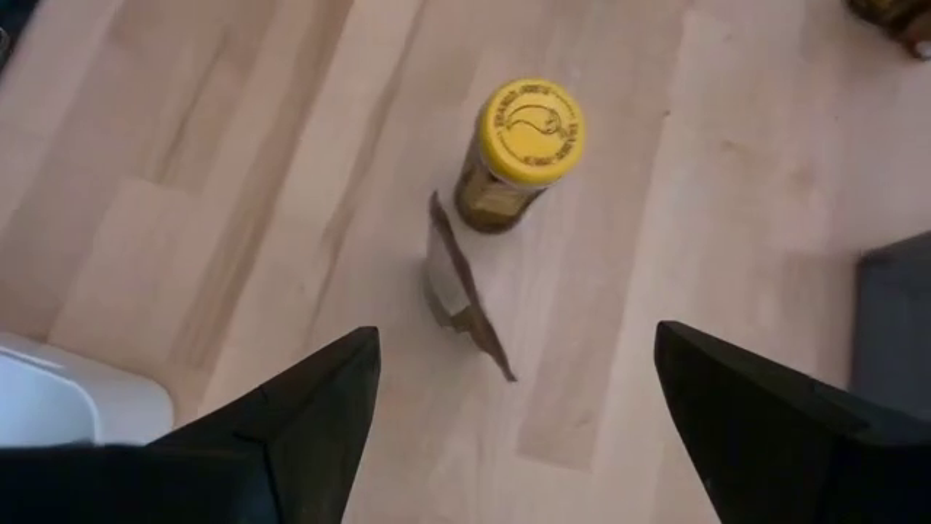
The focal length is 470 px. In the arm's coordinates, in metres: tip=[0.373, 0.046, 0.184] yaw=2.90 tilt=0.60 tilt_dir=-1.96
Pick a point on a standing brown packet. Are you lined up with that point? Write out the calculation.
Standing brown packet: pixel (464, 297)
Going straight down, the gripper lands at: (453, 364)
Error right in the picture ~ -0.002 m
Error up in the picture ~ 0.025 m
Picture right, in the arm's axes = (cos(yaw), sin(yaw)) = (cos(2.90), sin(2.90)) = (-0.971, 0.239)
Picture up, in the arm's axes = (-sin(yaw), cos(yaw)) = (-0.239, -0.971)
Move = error right * picture right + error up * picture up = -0.002 * (-0.971, 0.239) + 0.025 * (-0.239, -0.971) = (-0.004, -0.025) m
Goal = tip + move = (0.373, 0.046) + (-0.004, -0.025) = (0.369, 0.021) m
Distance to move = sqrt((-0.004)**2 + (-0.025)**2) = 0.025 m
Lined up (within 0.02 m)? 0.025 >= 0.02, so no
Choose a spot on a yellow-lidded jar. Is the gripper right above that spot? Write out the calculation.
Yellow-lidded jar: pixel (525, 143)
Going straight down, the gripper lands at: (453, 364)
Error right in the picture ~ 0.024 m
Error up in the picture ~ 0.092 m
Picture right, in the arm's axes = (cos(yaw), sin(yaw)) = (cos(2.90), sin(2.90)) = (-0.971, 0.239)
Picture up, in the arm's axes = (-sin(yaw), cos(yaw)) = (-0.239, -0.971)
Move = error right * picture right + error up * picture up = 0.024 * (-0.971, 0.239) + 0.092 * (-0.239, -0.971) = (-0.045, -0.084) m
Goal = tip + move = (0.373, 0.046) + (-0.045, -0.084) = (0.328, -0.038) m
Distance to move = sqrt((-0.045)**2 + (-0.084)**2) = 0.095 m
Lined up (within 0.02 m)? 0.095 >= 0.02, so no
